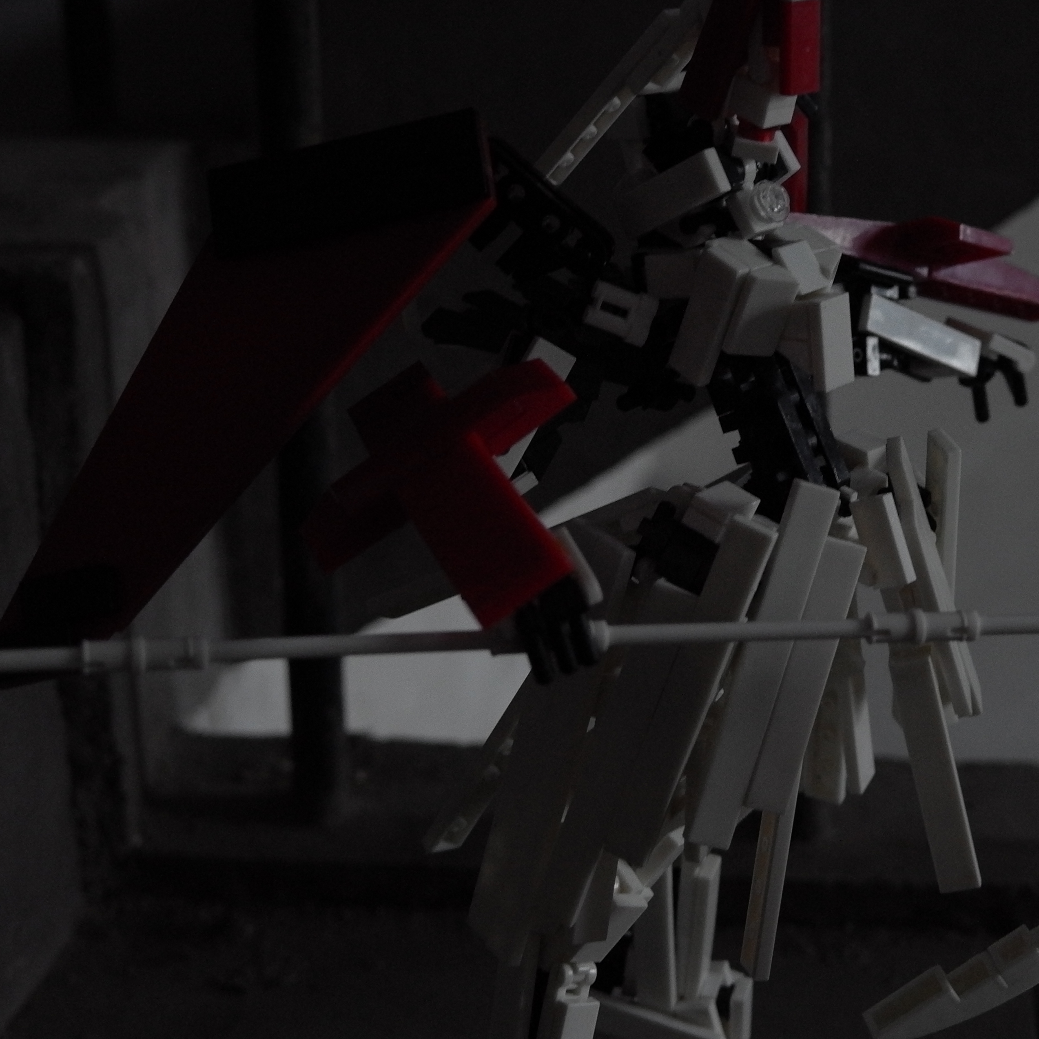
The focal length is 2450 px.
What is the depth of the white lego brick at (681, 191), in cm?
44.5
